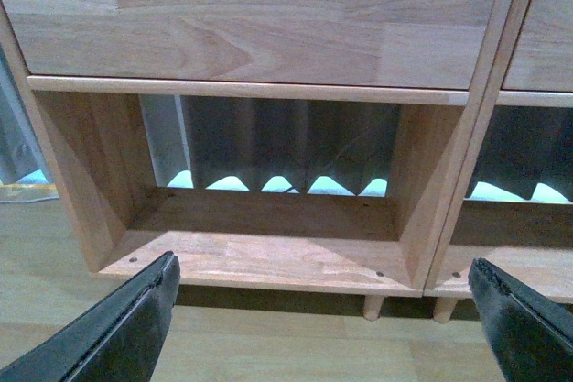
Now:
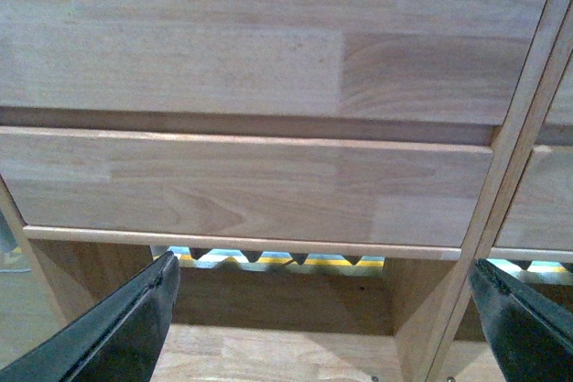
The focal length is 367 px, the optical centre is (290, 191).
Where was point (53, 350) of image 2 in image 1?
on the gripper
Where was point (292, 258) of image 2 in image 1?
hidden
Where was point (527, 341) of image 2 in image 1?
on the gripper
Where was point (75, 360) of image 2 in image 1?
on the gripper
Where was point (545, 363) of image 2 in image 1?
on the gripper
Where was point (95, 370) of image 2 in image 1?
on the gripper
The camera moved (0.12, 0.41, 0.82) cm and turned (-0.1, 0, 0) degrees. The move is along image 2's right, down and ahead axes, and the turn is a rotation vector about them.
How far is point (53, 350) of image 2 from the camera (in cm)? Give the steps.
Same point in image 1: it moves with the camera, so can't triangulate
Estimated depth ≈ 6.5 cm
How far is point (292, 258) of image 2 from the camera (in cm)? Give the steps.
Same point in image 1: hidden, so can't triangulate
Estimated depth ≈ 92.3 cm
